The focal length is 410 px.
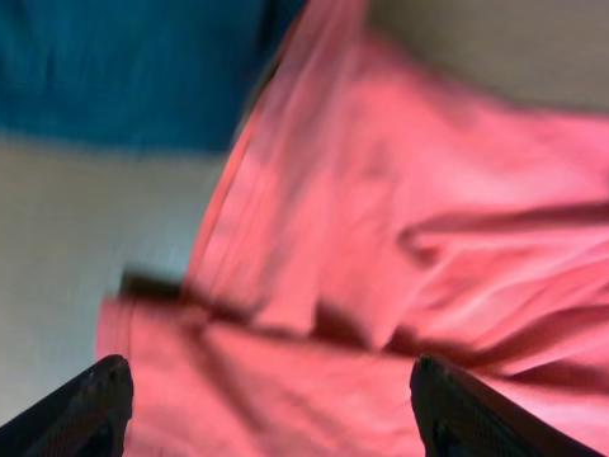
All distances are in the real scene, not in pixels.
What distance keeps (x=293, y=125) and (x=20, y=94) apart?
0.436 ft

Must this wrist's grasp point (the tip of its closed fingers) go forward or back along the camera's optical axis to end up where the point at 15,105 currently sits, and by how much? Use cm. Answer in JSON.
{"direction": "forward", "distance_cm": 5.7}

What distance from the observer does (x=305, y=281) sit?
247mm

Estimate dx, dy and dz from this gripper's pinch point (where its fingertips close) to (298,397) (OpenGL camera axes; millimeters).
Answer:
(4, -71, -159)

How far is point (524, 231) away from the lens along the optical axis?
0.814ft

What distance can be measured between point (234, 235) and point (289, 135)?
0.066 meters

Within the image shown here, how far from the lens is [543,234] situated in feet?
0.817

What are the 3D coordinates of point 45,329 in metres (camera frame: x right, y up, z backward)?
(-0.161, -0.062, -0.242)

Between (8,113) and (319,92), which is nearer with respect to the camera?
(8,113)

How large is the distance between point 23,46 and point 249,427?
0.234 meters

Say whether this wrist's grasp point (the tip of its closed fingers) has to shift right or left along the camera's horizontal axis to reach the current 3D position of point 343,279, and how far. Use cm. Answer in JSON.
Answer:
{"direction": "right", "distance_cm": 3.0}

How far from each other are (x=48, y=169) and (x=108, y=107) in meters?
0.104

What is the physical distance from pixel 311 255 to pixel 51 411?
0.617 ft

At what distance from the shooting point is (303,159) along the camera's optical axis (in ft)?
0.776

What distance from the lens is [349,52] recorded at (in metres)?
0.230

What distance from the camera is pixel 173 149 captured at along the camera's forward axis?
0.163 m

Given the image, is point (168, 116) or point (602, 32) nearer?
point (168, 116)

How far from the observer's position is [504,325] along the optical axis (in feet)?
0.837

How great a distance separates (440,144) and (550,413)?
0.587ft

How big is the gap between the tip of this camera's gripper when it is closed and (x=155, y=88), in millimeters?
119

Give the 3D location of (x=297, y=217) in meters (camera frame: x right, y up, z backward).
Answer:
(-0.005, 0.006, -0.241)

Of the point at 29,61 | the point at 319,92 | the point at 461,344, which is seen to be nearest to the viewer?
the point at 29,61

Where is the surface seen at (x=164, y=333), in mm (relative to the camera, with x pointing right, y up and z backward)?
(-86, -64, -245)

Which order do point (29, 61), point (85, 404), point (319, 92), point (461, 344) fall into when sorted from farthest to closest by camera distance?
1. point (461, 344)
2. point (319, 92)
3. point (29, 61)
4. point (85, 404)

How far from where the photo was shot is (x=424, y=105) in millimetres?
236

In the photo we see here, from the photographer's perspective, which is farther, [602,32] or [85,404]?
[602,32]

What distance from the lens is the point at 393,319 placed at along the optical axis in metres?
0.252
